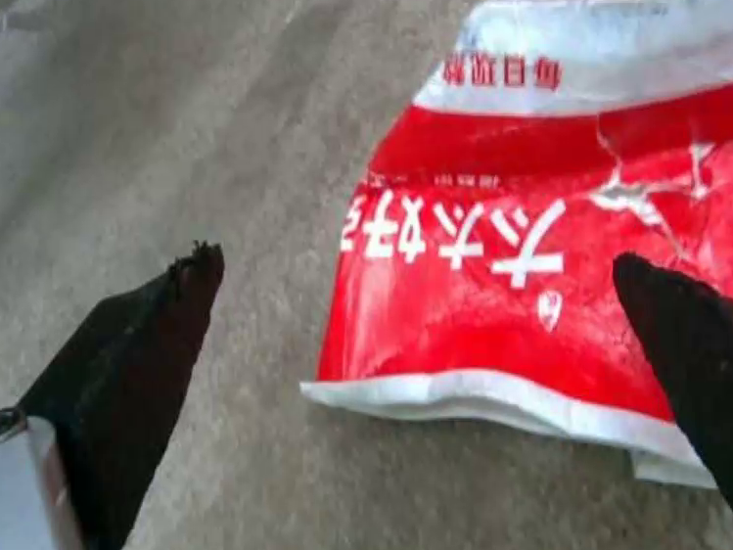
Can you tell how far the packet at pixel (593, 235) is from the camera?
136 millimeters
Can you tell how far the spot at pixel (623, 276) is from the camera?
113 millimeters
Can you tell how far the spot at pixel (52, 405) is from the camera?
73 millimeters
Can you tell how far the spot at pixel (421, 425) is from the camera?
158 millimeters
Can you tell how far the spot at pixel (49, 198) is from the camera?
299 millimeters
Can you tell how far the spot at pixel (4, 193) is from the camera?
322 millimeters
